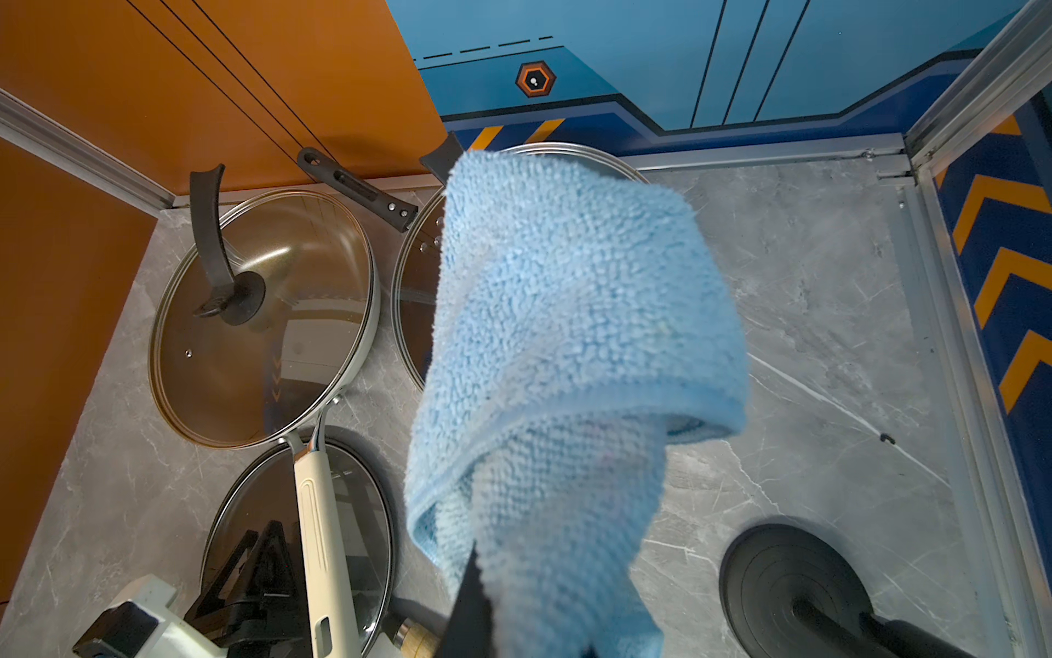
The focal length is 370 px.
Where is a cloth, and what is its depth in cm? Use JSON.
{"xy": [570, 342], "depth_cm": 7.3}
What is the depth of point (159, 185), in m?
0.69
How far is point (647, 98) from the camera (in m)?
0.45
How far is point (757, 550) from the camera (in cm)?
33.7
